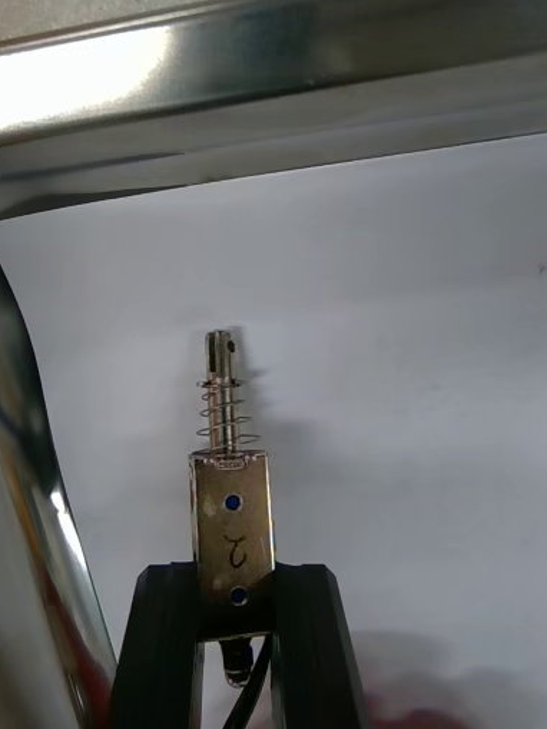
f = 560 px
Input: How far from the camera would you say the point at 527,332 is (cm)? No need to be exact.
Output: about 11 centimetres
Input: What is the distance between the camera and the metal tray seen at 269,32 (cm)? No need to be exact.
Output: about 6 centimetres
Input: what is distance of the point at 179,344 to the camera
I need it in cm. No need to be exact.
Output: about 11 centimetres
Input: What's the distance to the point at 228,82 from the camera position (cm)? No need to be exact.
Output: about 7 centimetres
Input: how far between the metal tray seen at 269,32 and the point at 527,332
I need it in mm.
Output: about 76 millimetres
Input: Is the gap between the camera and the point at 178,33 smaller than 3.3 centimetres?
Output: nope
